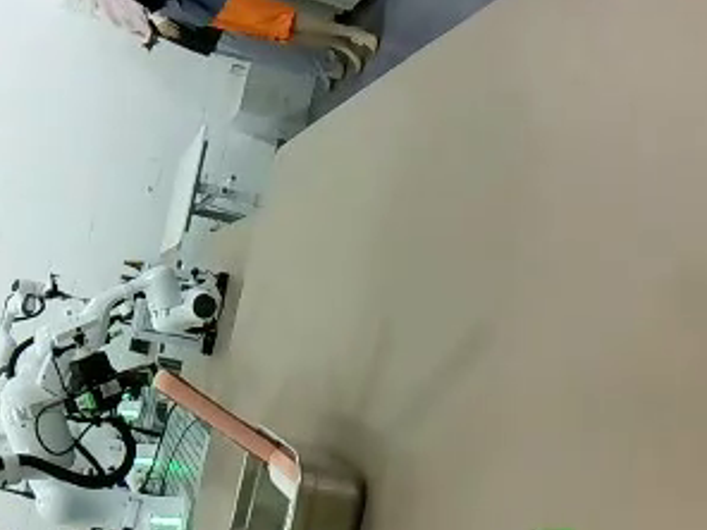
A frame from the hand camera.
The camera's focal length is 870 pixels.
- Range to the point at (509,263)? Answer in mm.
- around 510 mm
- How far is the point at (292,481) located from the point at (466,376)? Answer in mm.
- around 191 mm
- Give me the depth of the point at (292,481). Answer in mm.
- around 646 mm
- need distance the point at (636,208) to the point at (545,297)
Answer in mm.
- around 82 mm
